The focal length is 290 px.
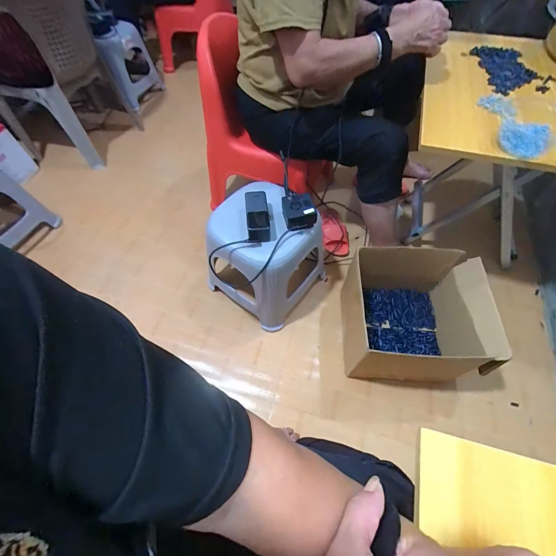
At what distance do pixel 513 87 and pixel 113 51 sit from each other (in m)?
1.778

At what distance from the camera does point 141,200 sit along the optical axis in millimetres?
1257

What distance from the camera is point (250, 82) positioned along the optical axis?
0.794 m

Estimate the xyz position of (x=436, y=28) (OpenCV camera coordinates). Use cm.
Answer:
(33.7, -53.0, 62.5)

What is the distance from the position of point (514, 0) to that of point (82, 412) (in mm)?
2077

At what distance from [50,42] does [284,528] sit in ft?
5.163

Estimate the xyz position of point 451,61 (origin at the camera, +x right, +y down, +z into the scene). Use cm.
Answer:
(47.0, -58.7, 79.8)

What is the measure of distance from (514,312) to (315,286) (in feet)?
2.270

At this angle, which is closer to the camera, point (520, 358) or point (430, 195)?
point (520, 358)

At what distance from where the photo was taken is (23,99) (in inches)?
45.41

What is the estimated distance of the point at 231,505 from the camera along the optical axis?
20.2cm

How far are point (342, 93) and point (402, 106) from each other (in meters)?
0.169

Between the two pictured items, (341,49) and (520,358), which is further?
(520,358)

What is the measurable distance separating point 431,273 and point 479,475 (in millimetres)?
654

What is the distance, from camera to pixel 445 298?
0.897 m

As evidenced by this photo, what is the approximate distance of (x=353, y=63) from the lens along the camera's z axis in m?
0.686

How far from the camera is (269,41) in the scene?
0.693 m

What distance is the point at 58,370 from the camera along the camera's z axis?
17.3 cm

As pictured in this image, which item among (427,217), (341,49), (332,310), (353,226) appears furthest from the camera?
(427,217)

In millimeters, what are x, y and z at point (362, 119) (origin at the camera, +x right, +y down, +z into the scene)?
(241, -448, 834)

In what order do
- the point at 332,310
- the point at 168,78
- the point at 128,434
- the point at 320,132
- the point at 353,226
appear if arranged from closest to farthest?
1. the point at 128,434
2. the point at 320,132
3. the point at 332,310
4. the point at 353,226
5. the point at 168,78

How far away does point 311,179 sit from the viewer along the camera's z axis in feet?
3.148

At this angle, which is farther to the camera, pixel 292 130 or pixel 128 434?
pixel 292 130
